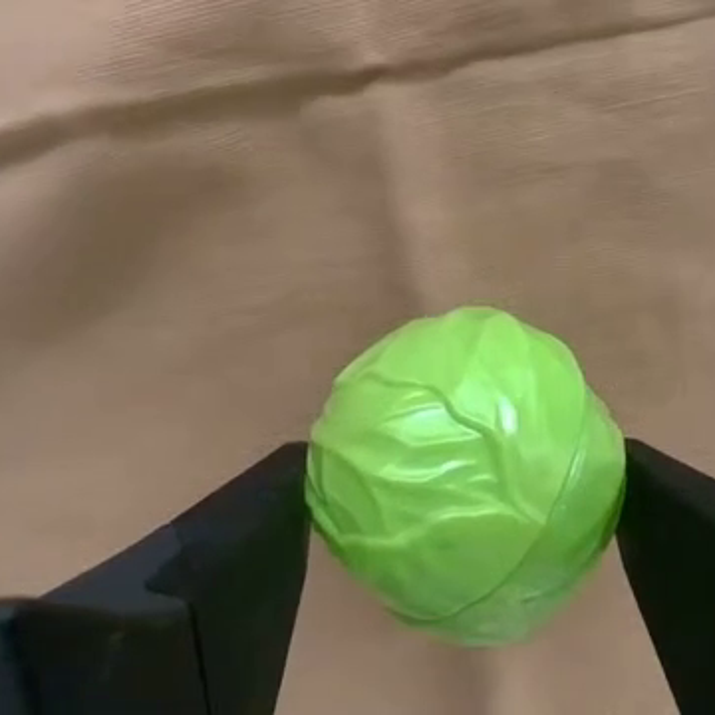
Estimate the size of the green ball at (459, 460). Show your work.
Real span: about 4.7 cm
Endpoints: (358, 359), (580, 581)
Span in pixels = sqrt((580 - 358)^2 + (581 - 359)^2) = 314 px
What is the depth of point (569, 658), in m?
0.151
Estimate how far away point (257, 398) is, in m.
0.129
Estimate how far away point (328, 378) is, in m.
0.128
